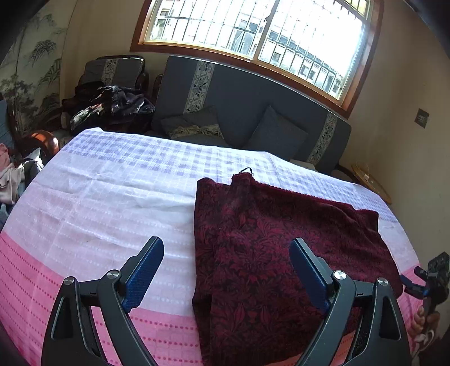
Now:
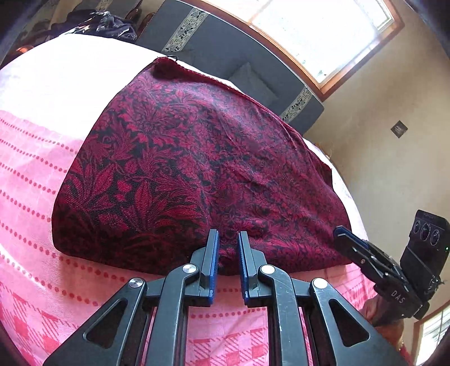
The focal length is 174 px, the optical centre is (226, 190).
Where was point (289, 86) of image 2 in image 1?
[314, 117]
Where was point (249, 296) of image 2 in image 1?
moved
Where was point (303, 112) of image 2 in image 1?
[334, 138]
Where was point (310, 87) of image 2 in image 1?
[333, 108]
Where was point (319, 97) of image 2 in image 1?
[343, 115]
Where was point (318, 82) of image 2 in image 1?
[337, 99]
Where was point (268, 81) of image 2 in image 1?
[294, 118]
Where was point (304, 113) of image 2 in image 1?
[335, 140]
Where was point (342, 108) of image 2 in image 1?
[366, 118]
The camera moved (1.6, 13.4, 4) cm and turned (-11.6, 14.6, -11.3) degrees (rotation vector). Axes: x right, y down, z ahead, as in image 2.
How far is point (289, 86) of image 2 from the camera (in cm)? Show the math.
In image 1: (314, 117)
Lens distortion: too large to triangulate
Depth by eye ≈ 110.1 cm
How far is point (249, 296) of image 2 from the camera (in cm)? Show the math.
In image 1: it moved, so can't triangulate
Depth by eye ≈ 6.5 cm
